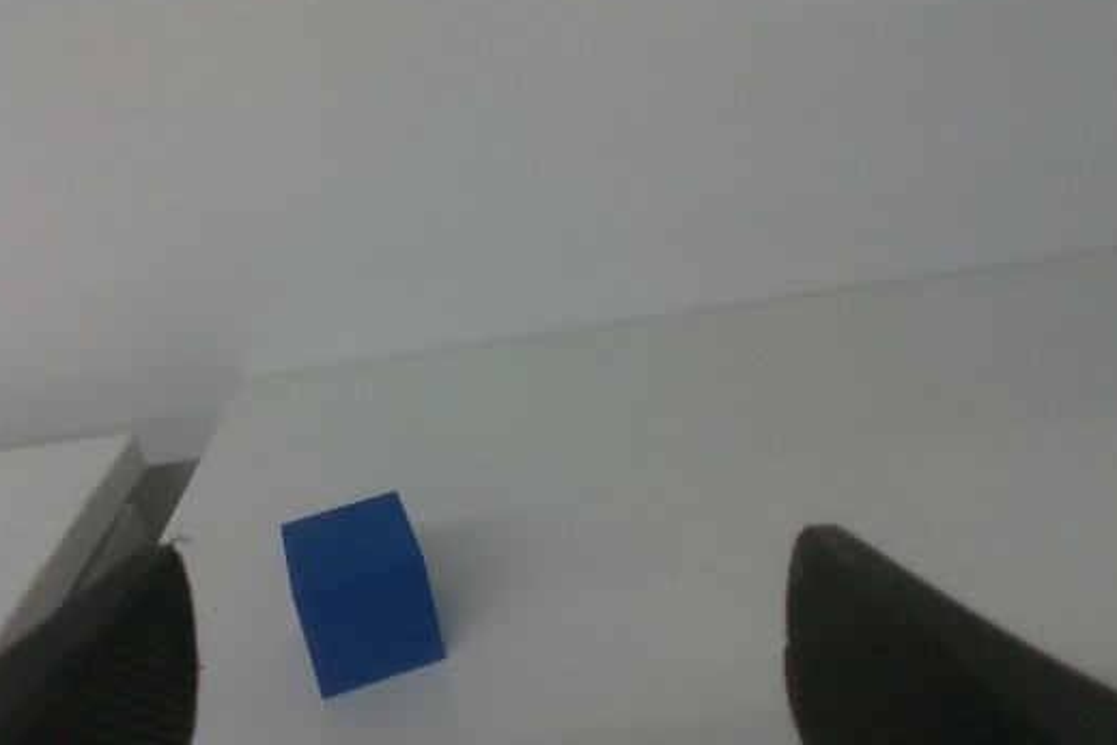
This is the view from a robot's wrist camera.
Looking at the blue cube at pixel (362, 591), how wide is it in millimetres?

49

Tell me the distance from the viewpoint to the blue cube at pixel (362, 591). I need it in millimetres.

358

